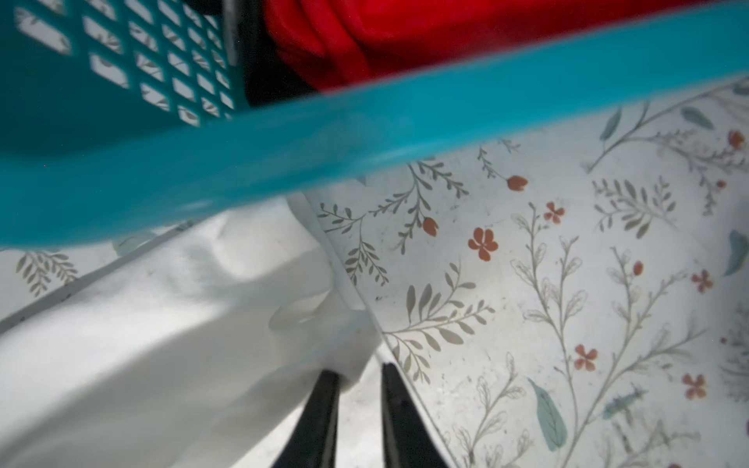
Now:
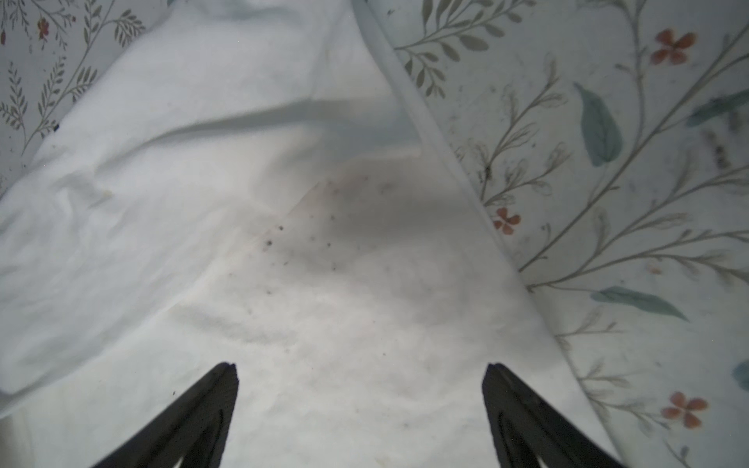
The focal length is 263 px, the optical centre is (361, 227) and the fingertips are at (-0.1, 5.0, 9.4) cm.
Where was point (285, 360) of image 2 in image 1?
out of view
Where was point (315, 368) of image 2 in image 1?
out of view
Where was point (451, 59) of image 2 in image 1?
[433, 349]
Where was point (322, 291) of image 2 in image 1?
out of view
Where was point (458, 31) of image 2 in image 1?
[438, 325]
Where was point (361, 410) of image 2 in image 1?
out of view
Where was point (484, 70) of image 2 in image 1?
[461, 361]
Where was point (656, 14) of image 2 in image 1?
[572, 332]
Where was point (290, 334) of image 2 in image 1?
out of view
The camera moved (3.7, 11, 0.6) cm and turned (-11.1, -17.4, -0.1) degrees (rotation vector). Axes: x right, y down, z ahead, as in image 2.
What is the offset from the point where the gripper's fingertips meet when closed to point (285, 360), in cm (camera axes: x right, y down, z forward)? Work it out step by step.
Match in image 1: out of view, so can't triangulate
Estimated depth ~ 15.7 cm
Right of the camera ~ -4.5 cm
Down from the camera ~ 7.4 cm
From the fingertips = (right, down, depth) - fingertips = (-4.5, 7.4, 15.7) - (-0.1, 5.0, 9.4) = (-4.4, 2.4, 6.3) cm
Would the fingertips close on that exact spot? no
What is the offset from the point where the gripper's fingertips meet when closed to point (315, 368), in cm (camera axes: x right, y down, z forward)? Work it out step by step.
Match in image 1: out of view, so can't triangulate
Estimated depth ~ 15.3 cm
Right of the camera ~ -2.7 cm
Down from the camera ~ 7.7 cm
From the fingertips = (right, down, depth) - fingertips = (-2.7, 7.7, 15.3) - (-0.1, 5.0, 9.4) = (-2.6, 2.7, 5.9) cm
Would the fingertips close on that exact spot? no
